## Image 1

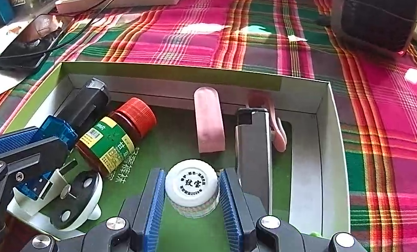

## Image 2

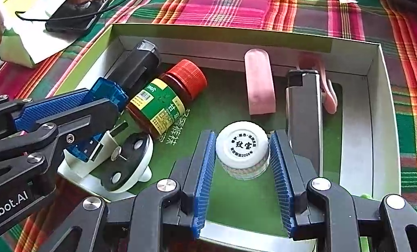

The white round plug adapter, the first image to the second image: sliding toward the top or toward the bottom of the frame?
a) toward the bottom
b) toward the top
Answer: b)
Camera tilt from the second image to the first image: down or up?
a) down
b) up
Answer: b)
